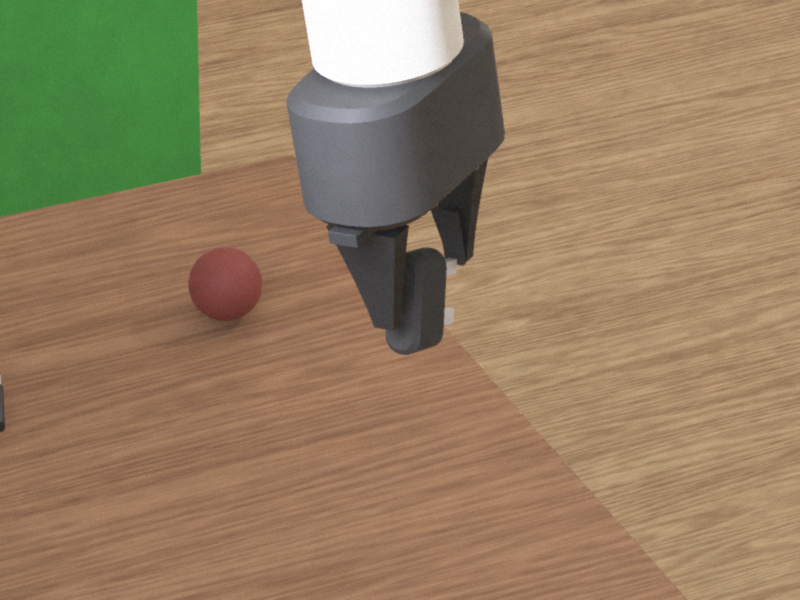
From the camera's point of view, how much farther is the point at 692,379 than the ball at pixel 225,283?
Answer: Approximately 1.69 m.
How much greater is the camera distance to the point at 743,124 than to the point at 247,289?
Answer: Approximately 2.23 m.
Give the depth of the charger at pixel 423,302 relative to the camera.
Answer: Approximately 1.20 m.
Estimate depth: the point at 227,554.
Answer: Approximately 1.59 m.
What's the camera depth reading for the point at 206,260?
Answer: Approximately 1.78 m.
